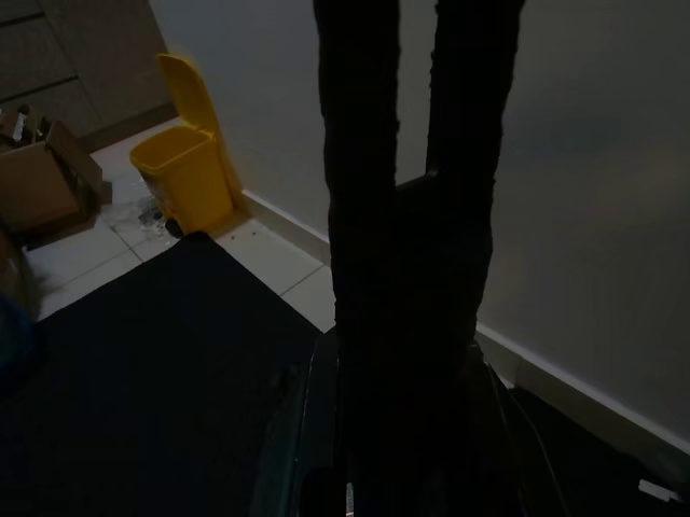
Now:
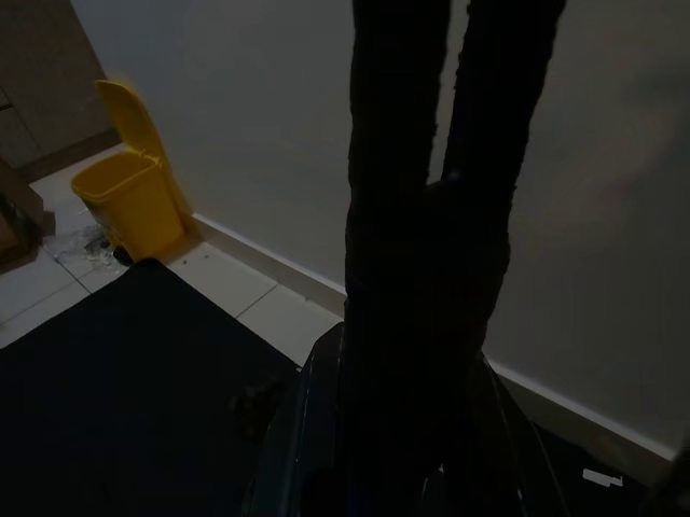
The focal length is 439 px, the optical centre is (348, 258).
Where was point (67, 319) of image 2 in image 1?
[120, 285]
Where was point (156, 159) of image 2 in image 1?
[211, 135]
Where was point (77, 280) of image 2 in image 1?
[130, 249]
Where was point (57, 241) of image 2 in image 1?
[114, 210]
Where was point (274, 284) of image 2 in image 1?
[319, 265]
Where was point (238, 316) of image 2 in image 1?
[283, 294]
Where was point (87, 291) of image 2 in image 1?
[140, 260]
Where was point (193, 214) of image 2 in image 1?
[243, 191]
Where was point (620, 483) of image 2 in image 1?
[678, 497]
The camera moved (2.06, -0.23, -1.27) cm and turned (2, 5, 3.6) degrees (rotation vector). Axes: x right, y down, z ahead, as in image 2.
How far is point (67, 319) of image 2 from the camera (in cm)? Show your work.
Match in image 1: (120, 285)
Lens distortion: small
With the camera's turn undone = (120, 285) rotated by (-2, -5, -3.6) degrees = (71, 319)
Disparity in x = 71 − 67 = 4 px, too small to triangulate
Depth by eye ≈ 107.1 cm
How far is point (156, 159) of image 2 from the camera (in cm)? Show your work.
Match in image 1: (211, 135)
Lens distortion: small
With the camera's turn undone = (211, 135) rotated by (-2, -5, -3.6) degrees = (162, 158)
Disparity in x = 162 − 156 = 6 px, too small to triangulate
Depth by eye ≈ 116.9 cm
